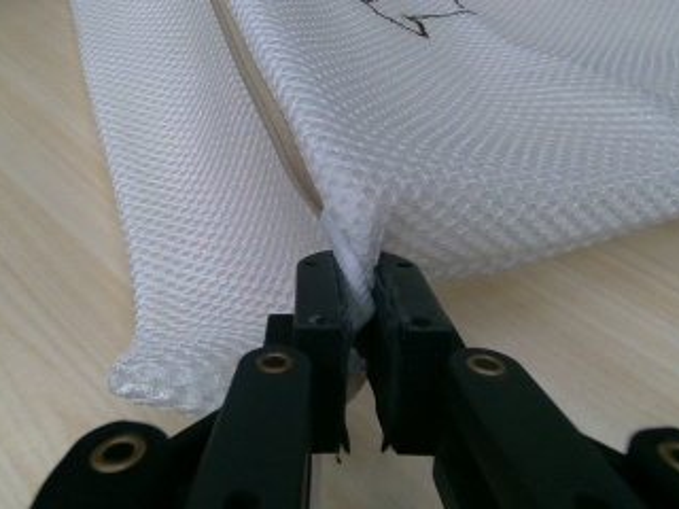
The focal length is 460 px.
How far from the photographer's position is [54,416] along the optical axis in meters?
0.13

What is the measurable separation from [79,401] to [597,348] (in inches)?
6.16

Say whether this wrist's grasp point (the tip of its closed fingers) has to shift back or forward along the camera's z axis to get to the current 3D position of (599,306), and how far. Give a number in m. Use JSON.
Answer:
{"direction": "forward", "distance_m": 0.039}

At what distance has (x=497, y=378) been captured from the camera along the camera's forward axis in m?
0.07

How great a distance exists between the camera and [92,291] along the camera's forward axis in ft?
0.49

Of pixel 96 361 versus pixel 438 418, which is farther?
pixel 96 361

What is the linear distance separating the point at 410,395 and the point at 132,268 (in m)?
0.11

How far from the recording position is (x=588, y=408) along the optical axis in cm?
13.5

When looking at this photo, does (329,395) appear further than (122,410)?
No

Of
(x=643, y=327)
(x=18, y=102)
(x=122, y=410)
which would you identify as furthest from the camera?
(x=18, y=102)

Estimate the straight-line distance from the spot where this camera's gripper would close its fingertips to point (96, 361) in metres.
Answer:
0.09

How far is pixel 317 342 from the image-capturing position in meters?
0.07

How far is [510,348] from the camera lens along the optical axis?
14.4 cm

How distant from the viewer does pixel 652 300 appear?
15.3 cm

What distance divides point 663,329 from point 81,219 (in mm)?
199

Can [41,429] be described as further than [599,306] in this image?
No

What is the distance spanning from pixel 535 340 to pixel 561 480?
0.10 meters

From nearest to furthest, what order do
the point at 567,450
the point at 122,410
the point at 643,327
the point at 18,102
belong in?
the point at 567,450 → the point at 122,410 → the point at 643,327 → the point at 18,102

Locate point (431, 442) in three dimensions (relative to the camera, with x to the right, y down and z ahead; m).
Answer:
(0.015, 0.030, 0.074)

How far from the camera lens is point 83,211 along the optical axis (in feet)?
0.55

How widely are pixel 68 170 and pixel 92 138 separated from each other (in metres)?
0.02

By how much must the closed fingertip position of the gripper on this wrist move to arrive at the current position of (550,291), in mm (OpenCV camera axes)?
(67, 6, 41)

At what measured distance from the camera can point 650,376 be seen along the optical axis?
0.461 feet

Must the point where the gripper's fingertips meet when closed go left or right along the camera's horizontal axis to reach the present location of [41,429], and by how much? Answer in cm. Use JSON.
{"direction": "left", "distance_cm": 8.8}

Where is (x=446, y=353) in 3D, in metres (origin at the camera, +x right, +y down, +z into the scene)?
(0.016, 0.015, 0.071)

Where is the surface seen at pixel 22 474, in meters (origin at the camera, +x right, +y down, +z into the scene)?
(-0.089, 0.061, 0.122)

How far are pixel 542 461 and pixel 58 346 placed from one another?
14.3 cm
